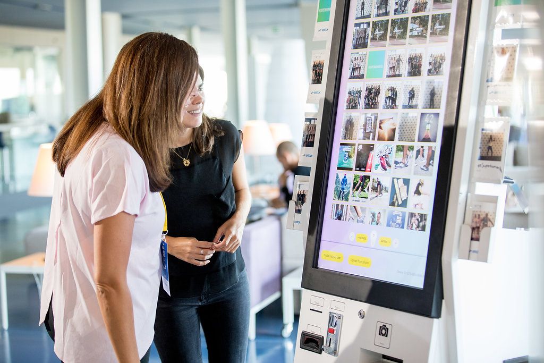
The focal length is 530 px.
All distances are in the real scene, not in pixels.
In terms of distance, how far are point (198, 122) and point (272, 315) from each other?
3047mm

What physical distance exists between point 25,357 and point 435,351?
9.73ft

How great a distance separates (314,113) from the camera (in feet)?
4.67

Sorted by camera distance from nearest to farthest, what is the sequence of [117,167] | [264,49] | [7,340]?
[117,167] < [7,340] < [264,49]

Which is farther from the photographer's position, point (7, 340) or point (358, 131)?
point (7, 340)

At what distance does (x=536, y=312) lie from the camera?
3.65 feet

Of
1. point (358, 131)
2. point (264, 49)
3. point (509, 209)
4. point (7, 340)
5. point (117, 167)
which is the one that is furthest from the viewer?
point (264, 49)

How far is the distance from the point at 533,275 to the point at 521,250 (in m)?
0.42

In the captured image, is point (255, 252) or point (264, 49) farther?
point (264, 49)

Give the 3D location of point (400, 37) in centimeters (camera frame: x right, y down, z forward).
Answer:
(30, -34, 126)

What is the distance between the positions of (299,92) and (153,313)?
8218 millimetres

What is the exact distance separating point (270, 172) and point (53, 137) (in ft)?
12.3

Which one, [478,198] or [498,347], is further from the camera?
[498,347]

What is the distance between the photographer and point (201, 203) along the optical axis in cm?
159

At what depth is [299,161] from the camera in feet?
4.63

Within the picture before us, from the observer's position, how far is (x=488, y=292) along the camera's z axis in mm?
1438

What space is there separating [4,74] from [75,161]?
25.6 ft

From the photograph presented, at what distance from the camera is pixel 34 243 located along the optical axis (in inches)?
175

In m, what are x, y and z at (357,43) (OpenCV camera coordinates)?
(0.21, -0.34, 1.33)

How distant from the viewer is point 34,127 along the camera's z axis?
28.5 feet

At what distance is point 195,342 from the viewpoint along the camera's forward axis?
62.9 inches

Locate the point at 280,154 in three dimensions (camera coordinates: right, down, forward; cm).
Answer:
(9, -26, 526)

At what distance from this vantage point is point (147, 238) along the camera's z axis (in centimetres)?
120
